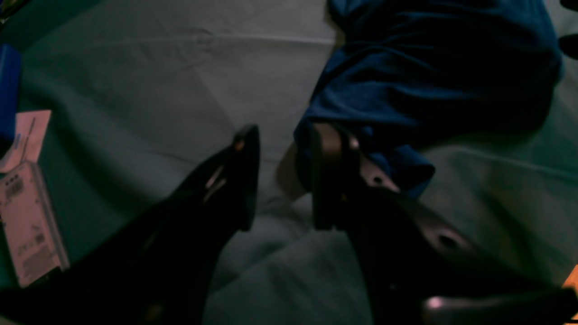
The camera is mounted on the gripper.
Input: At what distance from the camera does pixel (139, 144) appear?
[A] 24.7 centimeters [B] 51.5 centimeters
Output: [A]
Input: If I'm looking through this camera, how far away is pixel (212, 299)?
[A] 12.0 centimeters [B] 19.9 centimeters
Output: [B]
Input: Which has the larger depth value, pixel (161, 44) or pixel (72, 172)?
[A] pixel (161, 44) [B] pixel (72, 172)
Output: [A]
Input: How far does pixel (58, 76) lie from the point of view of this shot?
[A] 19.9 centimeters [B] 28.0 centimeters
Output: [B]
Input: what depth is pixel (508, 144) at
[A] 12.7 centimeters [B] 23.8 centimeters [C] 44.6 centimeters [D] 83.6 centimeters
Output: [B]
